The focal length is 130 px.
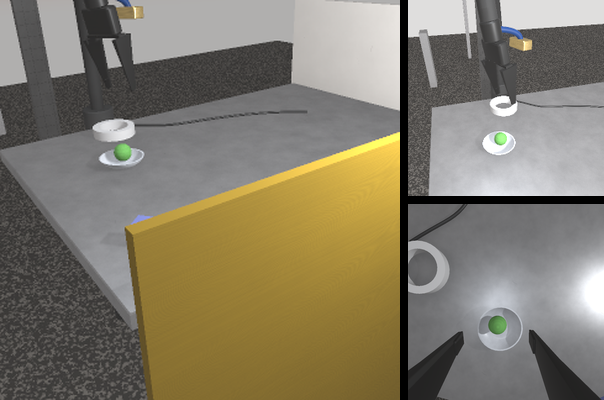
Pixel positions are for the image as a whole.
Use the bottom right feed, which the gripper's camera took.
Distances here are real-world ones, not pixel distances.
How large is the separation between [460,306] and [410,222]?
213 mm

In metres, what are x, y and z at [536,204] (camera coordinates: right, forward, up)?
(0.070, 0.293, 0.224)

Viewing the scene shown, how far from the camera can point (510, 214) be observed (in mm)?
290

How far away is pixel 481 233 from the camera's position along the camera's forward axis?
11.32 inches

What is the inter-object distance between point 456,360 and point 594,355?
337 mm

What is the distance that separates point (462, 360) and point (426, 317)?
13.1 centimetres

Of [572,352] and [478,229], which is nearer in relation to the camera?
[478,229]

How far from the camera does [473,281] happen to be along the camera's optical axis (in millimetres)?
291

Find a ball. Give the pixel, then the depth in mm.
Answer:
(497,325), 255 mm

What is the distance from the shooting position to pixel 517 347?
0.306 m

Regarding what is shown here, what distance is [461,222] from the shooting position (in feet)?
0.930

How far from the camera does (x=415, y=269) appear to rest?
11.09 inches

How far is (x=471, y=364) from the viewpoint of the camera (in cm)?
30.1

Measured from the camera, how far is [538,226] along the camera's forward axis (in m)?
0.295

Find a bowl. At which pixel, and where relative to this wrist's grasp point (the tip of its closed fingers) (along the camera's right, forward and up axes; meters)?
(505, 337), offset (0.008, 0.163, -0.047)

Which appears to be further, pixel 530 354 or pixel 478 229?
pixel 530 354

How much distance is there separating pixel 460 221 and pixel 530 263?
0.182 metres

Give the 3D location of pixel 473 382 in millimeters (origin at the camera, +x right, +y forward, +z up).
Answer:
(-77, 303, -194)
